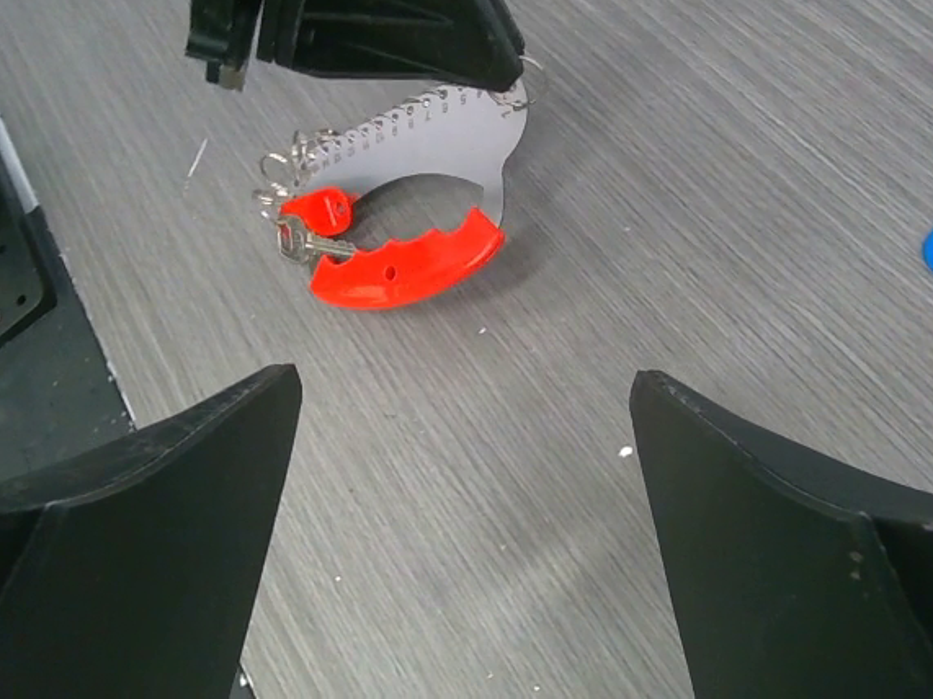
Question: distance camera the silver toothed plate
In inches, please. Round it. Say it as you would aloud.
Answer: twelve inches

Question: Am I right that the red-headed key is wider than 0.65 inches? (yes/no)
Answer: yes

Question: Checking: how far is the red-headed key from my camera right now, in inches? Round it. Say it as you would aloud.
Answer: twelve inches

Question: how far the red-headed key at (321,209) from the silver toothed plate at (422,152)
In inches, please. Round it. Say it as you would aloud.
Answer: two inches

